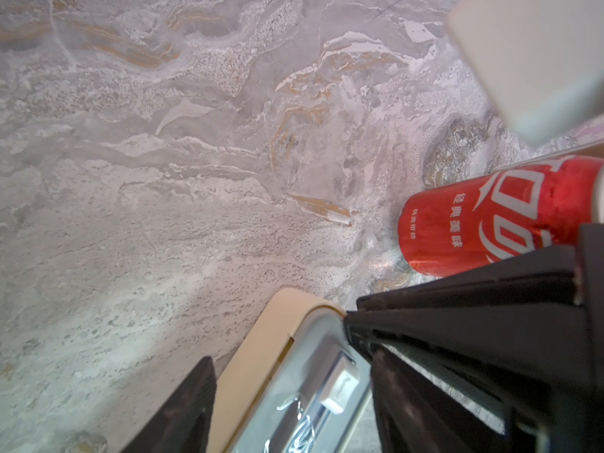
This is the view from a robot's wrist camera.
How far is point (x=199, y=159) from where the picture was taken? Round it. 16 cm from the camera.
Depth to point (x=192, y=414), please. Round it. Roughly 7 cm from the viewpoint.
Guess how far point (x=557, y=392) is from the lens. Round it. Estimated at 5 cm.
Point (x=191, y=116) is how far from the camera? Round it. Close to 16 cm.
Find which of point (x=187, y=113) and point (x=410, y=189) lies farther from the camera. Point (x=410, y=189) is more distant.
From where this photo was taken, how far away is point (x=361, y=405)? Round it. 13 cm.
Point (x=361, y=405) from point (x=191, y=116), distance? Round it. Looks like 18 cm.
